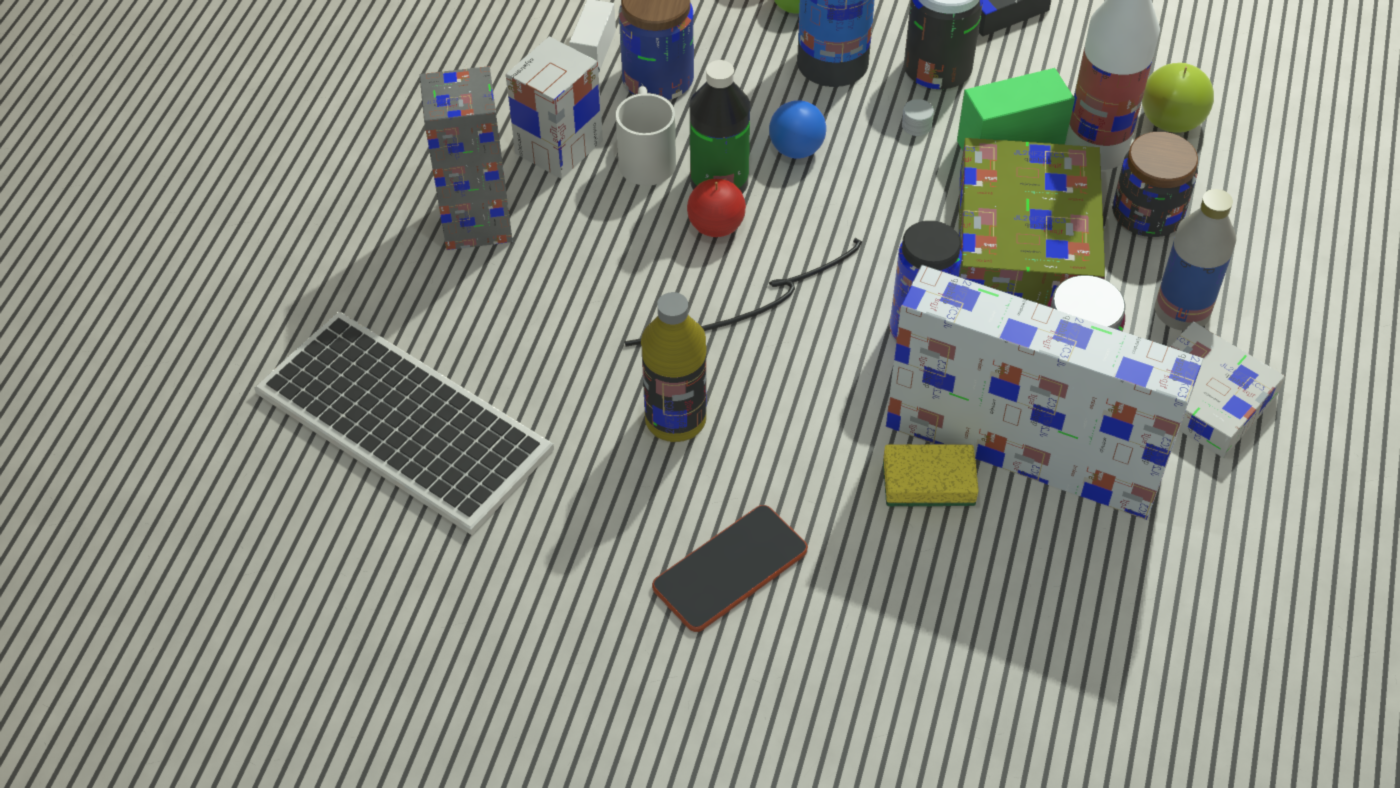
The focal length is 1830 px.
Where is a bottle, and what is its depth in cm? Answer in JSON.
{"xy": [719, 129], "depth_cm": 200.7}
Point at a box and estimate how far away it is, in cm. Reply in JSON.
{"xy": [466, 157], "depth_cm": 194.7}
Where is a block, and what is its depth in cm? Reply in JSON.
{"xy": [1018, 110], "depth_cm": 206.8}
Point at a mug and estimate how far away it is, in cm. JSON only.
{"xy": [646, 138], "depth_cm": 205.6}
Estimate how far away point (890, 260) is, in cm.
204.5
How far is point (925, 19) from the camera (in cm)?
212.7
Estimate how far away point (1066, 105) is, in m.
2.087
